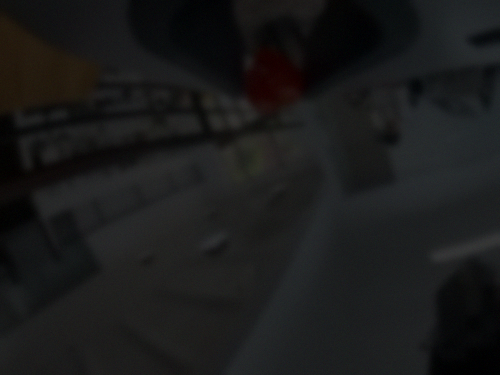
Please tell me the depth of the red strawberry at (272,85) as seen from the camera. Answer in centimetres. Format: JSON {"result_cm": 9.5}
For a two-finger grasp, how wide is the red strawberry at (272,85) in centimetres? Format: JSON {"result_cm": 3.1}
